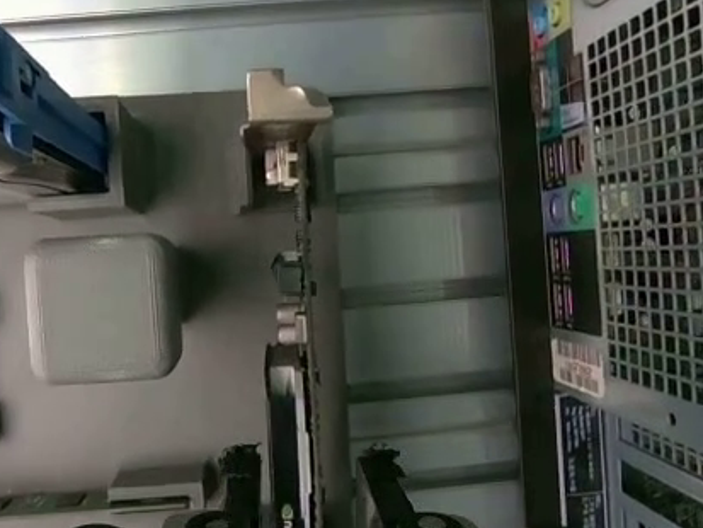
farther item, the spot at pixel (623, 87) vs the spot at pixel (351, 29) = spot at pixel (351, 29)
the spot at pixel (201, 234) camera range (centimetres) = 26
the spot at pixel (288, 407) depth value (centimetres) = 20
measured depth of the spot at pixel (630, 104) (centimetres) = 21
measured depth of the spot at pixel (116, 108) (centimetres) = 22
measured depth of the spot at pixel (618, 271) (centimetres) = 23
